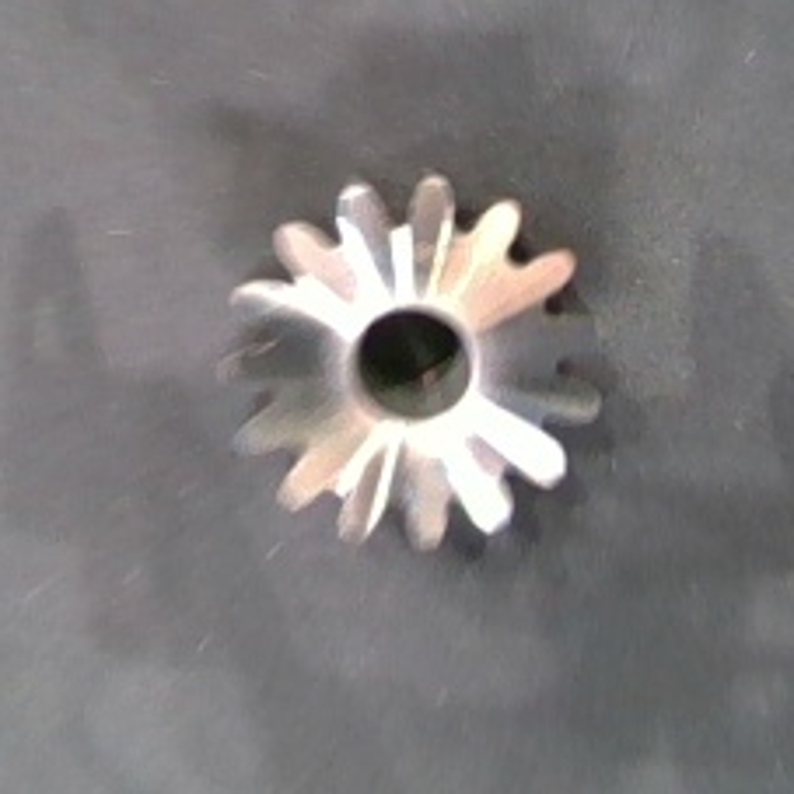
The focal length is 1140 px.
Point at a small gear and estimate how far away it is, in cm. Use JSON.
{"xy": [407, 344], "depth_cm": 16.5}
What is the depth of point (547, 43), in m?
0.178
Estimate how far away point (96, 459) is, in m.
0.195
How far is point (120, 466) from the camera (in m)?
0.195
